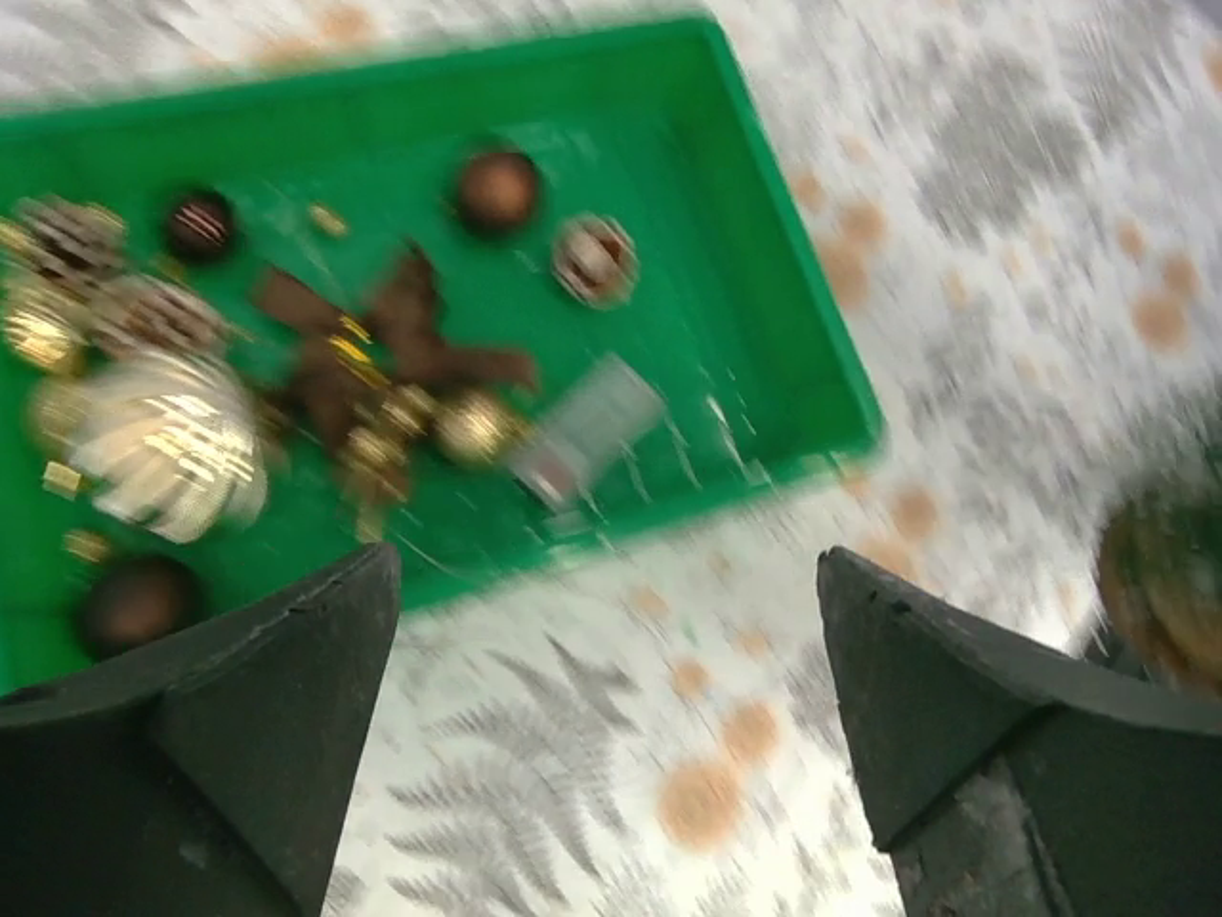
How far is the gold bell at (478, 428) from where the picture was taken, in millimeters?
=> 334 millimeters.
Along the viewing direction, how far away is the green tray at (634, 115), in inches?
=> 16.4 inches.
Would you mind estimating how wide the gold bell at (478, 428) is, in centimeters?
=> 3.5 centimeters.
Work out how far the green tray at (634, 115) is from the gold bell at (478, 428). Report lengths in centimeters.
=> 21.1 centimeters.
